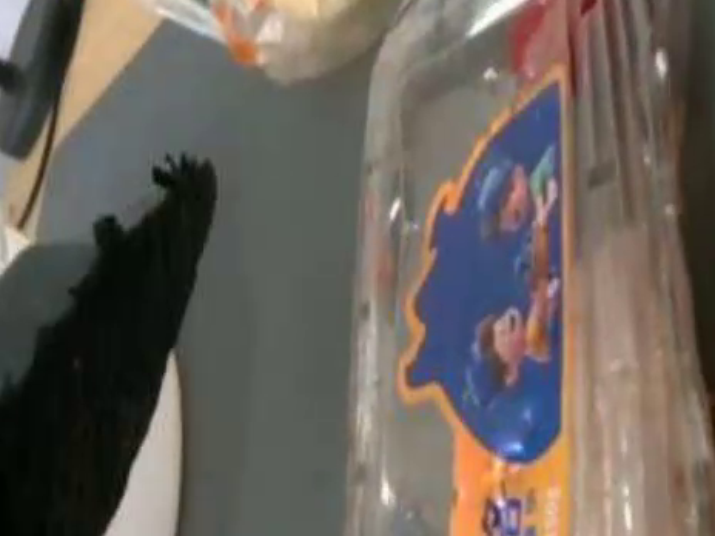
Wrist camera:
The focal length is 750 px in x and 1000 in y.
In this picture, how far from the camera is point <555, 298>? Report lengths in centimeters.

Approx. 14.8 cm.

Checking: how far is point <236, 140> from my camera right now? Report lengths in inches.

Approx. 15.1 in.

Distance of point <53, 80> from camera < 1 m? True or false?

True.

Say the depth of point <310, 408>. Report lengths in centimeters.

Approx. 28.0 cm.

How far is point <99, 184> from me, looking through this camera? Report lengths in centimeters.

Approx. 55.4 cm.

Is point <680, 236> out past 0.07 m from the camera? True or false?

True.

